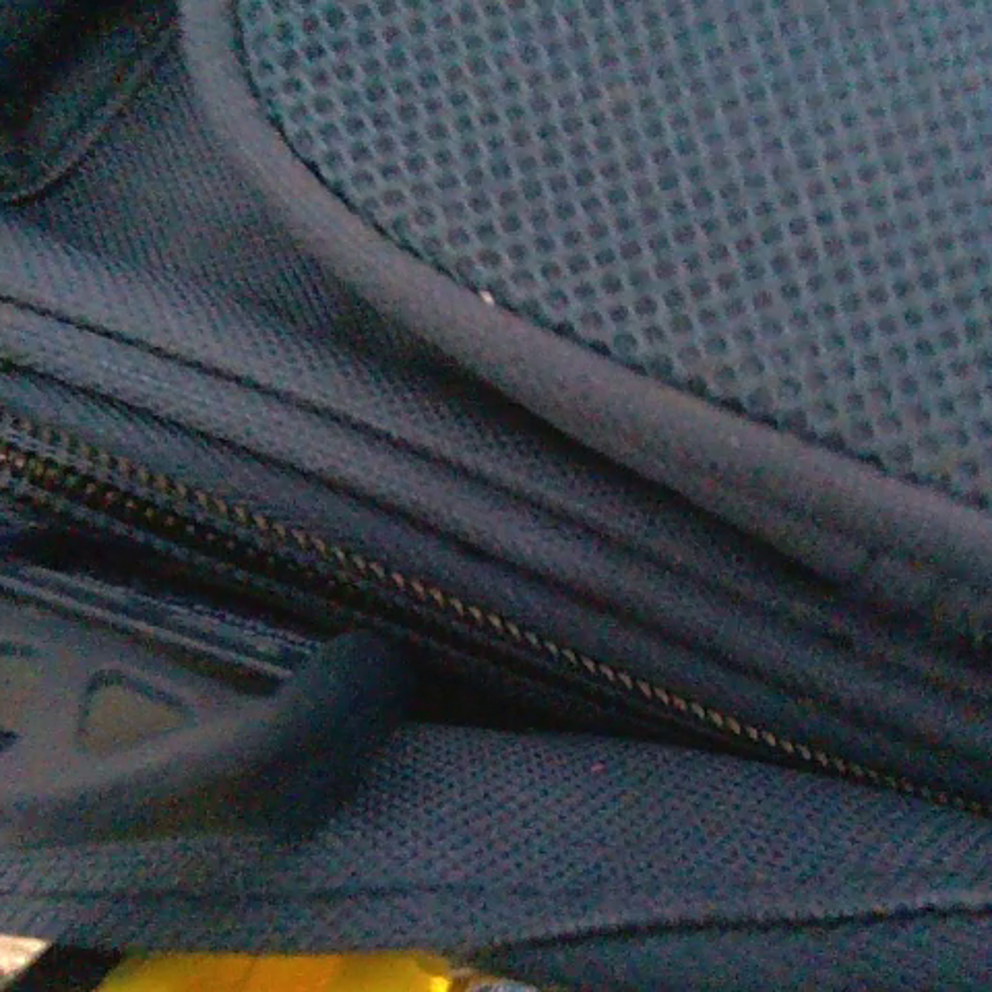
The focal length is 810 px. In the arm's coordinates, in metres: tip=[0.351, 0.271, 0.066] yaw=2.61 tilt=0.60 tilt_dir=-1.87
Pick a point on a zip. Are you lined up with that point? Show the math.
Zip: pixel (468, 621)
Spot straight below the gripper: (520, 802)
Offset right in the image ≈ -0.002 m
Offset up in the image ≈ 0.021 m
Image right, in the arm's axes = (cos(yaw), sin(yaw)) = (cos(2.61), sin(2.61)) = (-0.862, 0.507)
Image up, in the arm's axes = (-sin(yaw), cos(yaw)) = (-0.507, -0.862)
Move = offset right × image right + offset up × image up = -0.002 × (-0.862, 0.507) + 0.021 × (-0.507, -0.862) = (-0.009, -0.019) m
New position = tip + move = (0.351, 0.271) + (-0.009, -0.019) = (0.342, 0.252) m
Length of the move = √((-0.009)² + (-0.019)²) = 0.021 m
Lined up (within 0.02 m)? 0.021 ≥ 0.02, so no
